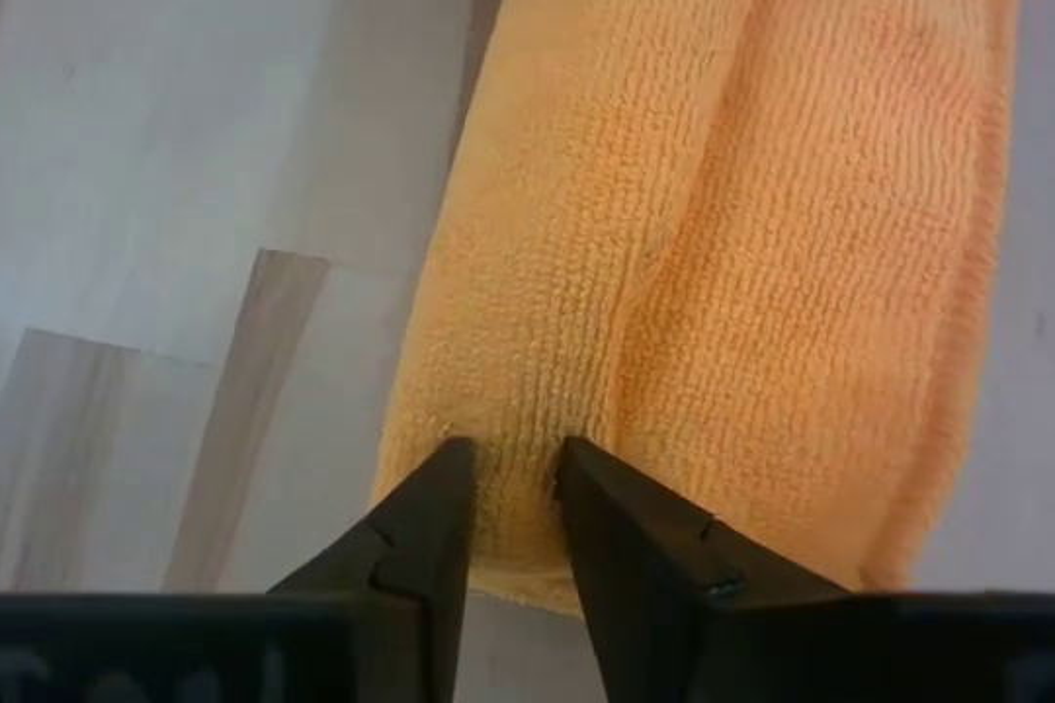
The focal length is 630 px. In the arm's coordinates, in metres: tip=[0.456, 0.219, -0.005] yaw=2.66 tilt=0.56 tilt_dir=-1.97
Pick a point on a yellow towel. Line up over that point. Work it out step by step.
Yellow towel: pixel (702, 299)
Going straight down, the gripper lands at: (513, 461)
Offset right in the picture ≈ 0.034 m
Offset up in the picture ≈ 0.029 m
Picture right, in the arm's axes = (cos(yaw), sin(yaw)) = (cos(2.66), sin(2.66)) = (-0.886, 0.463)
Picture up, in the arm's axes = (-sin(yaw), cos(yaw)) = (-0.463, -0.886)
Move = offset right × picture right + offset up × picture up = 0.034 × (-0.886, 0.463) + 0.029 × (-0.463, -0.886) = (-0.044, -0.010) m
New position = tip + move = (0.456, 0.219) + (-0.044, -0.010) = (0.412, 0.209) m
Distance to move = √((-0.044)² + (-0.010)²) = 0.045 m
Already lined up (within 0.02 m)? 0.045 ≥ 0.02, so no
